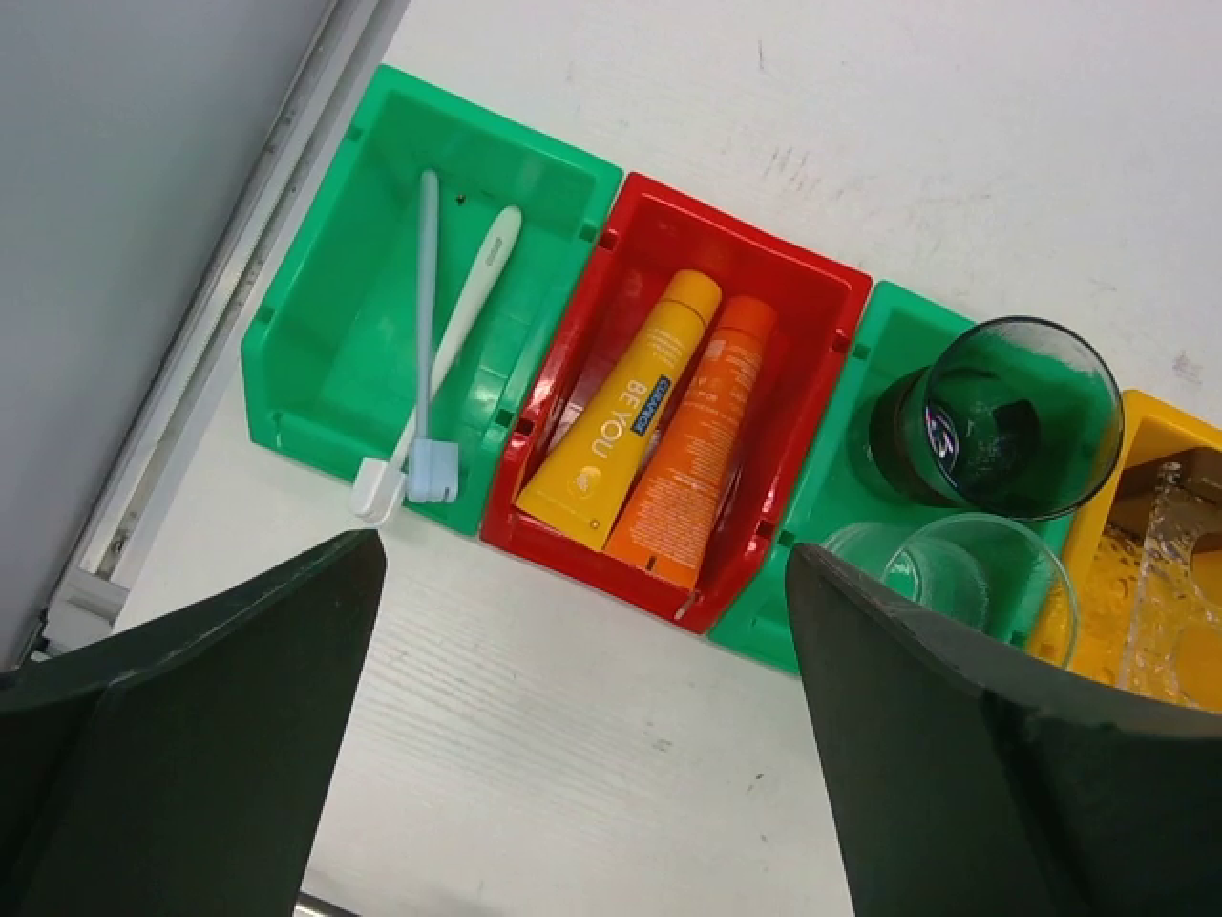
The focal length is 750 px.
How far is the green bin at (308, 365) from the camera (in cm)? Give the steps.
Actual size ≈ 18.3 cm
Edges: (342, 477), (499, 117)
Apparent size = √((499 − 342)² + (477 − 117)²) = 393 px
Distance = focal length × actual size / apparent size = 750 × 18.3 / 393 = 34.9 cm
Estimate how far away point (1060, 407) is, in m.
0.33
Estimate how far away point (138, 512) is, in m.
0.40
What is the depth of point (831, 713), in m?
0.12
